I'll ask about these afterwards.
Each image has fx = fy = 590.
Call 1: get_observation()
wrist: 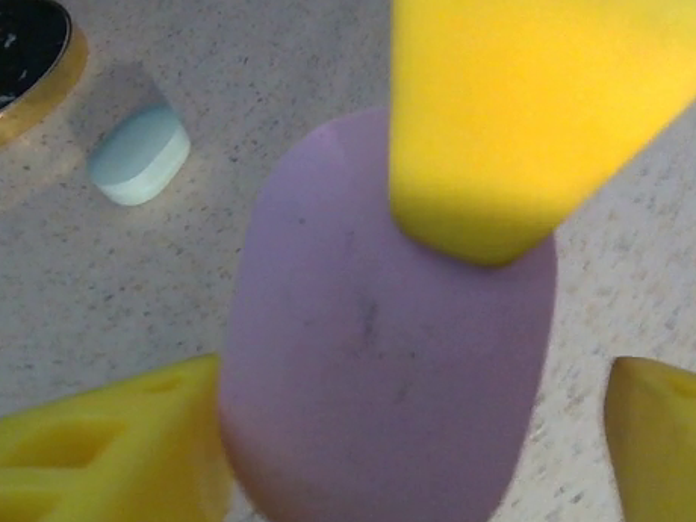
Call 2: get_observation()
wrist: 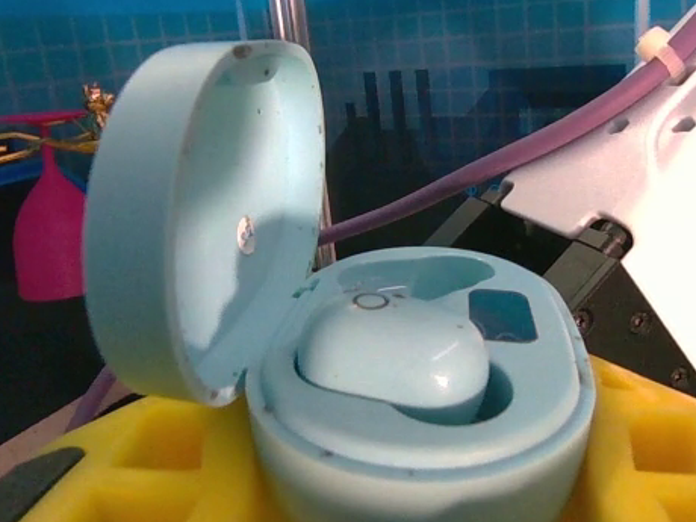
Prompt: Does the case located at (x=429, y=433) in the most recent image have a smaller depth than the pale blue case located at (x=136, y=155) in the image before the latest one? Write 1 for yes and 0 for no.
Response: 1

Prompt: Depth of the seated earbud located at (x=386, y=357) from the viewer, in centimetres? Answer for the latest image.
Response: 5.9 cm

